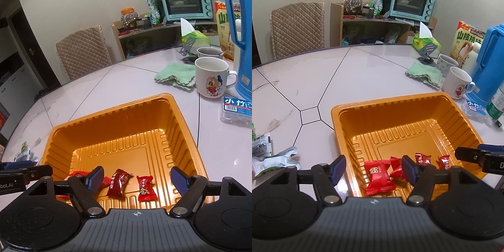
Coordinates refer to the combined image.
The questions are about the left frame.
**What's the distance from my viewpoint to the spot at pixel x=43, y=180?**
0.078 meters.

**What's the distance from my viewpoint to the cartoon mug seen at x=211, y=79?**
0.269 meters.

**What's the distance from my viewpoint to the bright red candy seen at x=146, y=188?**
0.206 meters.

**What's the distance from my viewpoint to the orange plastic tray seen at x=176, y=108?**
0.232 meters.

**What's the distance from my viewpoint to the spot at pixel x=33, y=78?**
2.638 meters.

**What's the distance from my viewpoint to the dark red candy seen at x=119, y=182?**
0.228 meters.

